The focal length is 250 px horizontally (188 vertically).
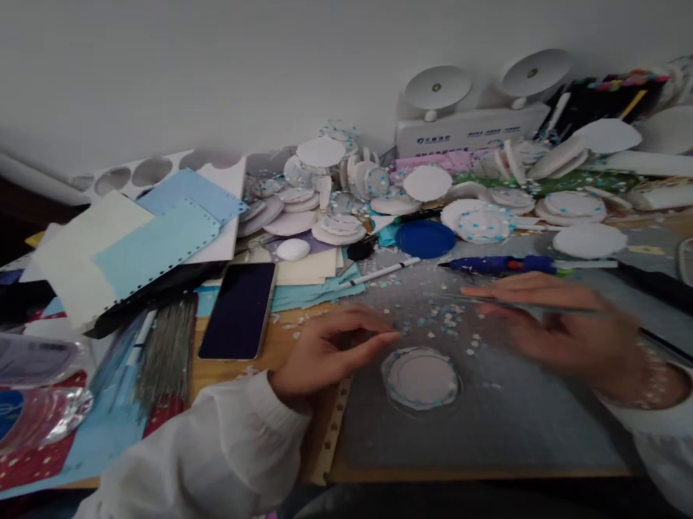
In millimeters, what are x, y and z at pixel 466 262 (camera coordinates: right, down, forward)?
(138, 4, 288)

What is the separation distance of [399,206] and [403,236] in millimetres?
69

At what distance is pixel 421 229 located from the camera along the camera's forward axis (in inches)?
14.70

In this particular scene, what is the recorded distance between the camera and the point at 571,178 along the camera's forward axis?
378mm

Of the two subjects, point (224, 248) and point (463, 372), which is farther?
point (224, 248)

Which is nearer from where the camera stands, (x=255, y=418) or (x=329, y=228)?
(x=255, y=418)

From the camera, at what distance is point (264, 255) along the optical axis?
377mm

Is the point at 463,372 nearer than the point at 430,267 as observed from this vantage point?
Yes

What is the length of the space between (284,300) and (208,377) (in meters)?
0.136

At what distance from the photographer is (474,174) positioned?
39.8 centimetres

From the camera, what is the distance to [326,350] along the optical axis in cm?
21.5

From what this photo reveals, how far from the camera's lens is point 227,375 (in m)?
0.281

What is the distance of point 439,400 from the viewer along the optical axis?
0.236 meters

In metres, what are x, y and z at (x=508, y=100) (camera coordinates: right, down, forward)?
(0.258, -0.335, 0.385)

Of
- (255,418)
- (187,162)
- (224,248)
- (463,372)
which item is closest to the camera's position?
(255,418)

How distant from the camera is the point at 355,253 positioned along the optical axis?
1.180ft

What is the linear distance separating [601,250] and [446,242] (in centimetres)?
16.3

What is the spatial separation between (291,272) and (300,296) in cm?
4.9

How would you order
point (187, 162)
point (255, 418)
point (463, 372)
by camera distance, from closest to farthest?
1. point (255, 418)
2. point (463, 372)
3. point (187, 162)

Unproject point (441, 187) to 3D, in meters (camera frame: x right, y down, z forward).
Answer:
(0.139, -0.140, 0.358)

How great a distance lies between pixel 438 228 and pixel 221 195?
33.8 cm

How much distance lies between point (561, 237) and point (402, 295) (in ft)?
0.695

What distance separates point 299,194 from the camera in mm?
408
